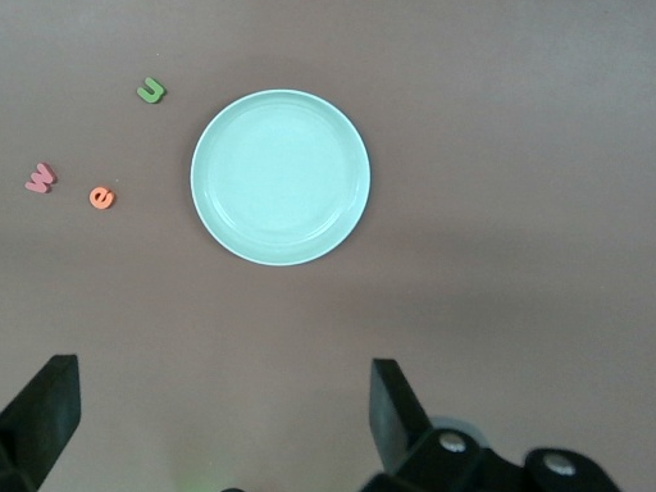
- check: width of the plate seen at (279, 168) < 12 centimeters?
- no
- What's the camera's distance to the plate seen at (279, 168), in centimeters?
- 56.5 centimeters
